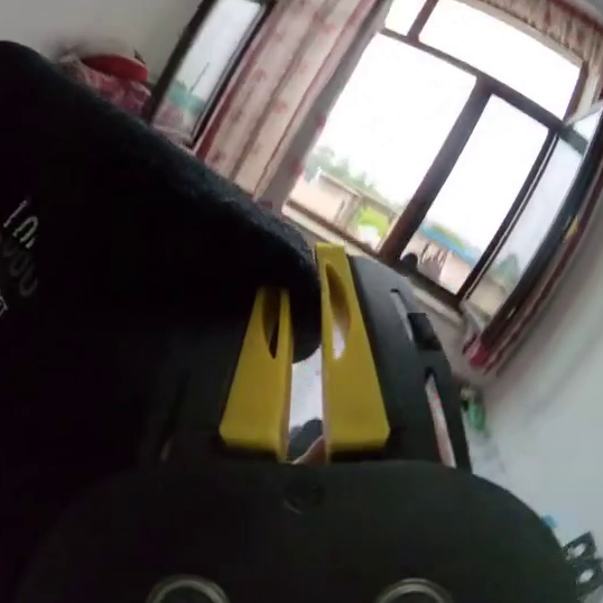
Prompt: What's the straight distance from the spot at pixel (402,179) over to the spot at pixel (568,247) (m)?
Response: 1.31m.

Prompt: What's the 3D distance the spot at pixel (424,118) to the spot at pixel (222,68) (m)?
Response: 1.75m.

Prompt: What distance separates the spot at pixel (222,68) from the camera (m)?
Response: 2.16m.

Prompt: Give me the depth of the spot at pixel (402,179). I need it in m.
Response: 2.25m.

